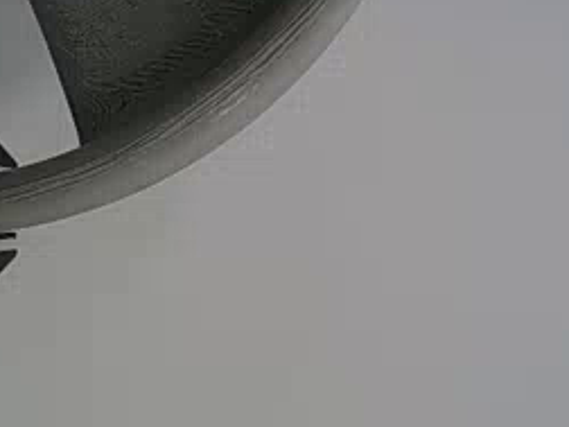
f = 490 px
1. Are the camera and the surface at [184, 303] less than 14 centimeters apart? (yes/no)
no
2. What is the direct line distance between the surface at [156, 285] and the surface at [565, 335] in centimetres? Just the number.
22
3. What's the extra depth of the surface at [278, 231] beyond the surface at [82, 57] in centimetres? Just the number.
14
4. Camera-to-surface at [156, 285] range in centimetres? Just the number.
26
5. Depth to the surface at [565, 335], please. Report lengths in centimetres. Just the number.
29
